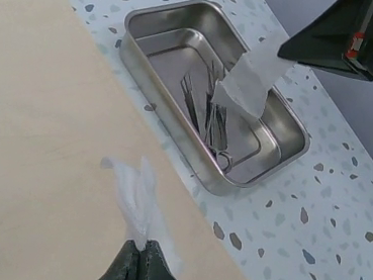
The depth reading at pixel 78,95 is forty-two centimetres.
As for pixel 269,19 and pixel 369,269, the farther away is pixel 269,19.
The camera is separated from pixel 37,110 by thirty-eight centimetres.
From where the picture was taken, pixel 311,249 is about forty-seven centimetres away.
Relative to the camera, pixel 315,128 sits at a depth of fifty-nine centimetres.
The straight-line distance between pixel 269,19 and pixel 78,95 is thirty-nine centimetres.
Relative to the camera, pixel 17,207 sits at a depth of thirty-three centimetres.
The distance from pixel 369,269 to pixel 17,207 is forty-three centimetres.
